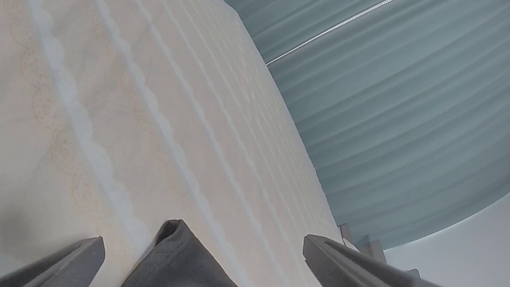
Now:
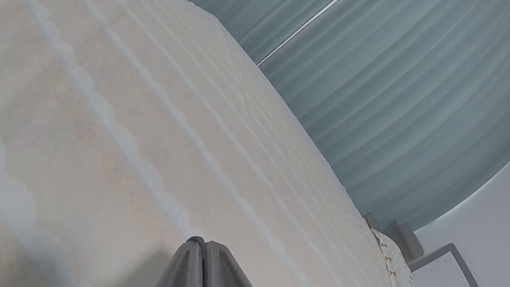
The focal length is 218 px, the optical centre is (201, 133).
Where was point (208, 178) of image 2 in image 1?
[215, 162]
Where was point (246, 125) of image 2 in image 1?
[247, 124]
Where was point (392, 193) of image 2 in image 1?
[368, 209]
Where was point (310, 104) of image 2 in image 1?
[309, 112]
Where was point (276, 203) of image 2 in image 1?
[260, 192]
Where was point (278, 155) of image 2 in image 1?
[269, 154]
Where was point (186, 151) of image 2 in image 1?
[201, 139]
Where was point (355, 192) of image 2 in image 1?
[334, 201]
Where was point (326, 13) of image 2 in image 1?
[342, 28]
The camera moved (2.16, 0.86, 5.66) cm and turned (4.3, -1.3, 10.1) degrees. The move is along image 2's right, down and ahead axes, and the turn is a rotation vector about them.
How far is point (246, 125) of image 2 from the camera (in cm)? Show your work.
Match in image 1: (247, 124)
Lens distortion: small
With the camera's turn undone = (247, 124) rotated by (-4.3, 1.3, -10.1) degrees = (251, 132)
Disparity in y = 132 - 125 = 7 px, too small to triangulate
Depth ≈ 33.7 cm
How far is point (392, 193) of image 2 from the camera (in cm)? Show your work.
Match in image 1: (368, 209)
Lens distortion: too large to triangulate
Depth ≈ 114.7 cm
